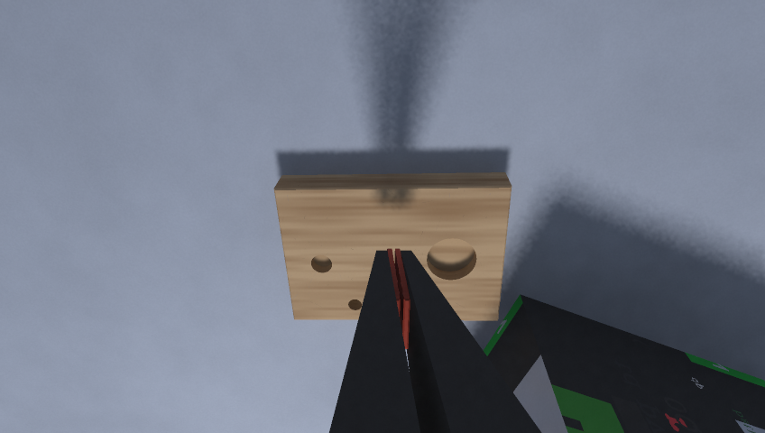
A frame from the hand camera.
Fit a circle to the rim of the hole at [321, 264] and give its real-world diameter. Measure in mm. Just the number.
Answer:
8
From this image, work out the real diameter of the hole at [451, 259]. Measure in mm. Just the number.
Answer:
18
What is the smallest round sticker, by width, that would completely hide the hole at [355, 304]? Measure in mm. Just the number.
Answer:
5
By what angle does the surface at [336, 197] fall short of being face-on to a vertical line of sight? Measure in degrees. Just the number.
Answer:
0
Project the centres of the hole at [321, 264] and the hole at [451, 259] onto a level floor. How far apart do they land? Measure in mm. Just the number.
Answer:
49
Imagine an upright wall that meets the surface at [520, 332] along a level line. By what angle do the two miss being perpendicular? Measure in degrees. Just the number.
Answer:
90
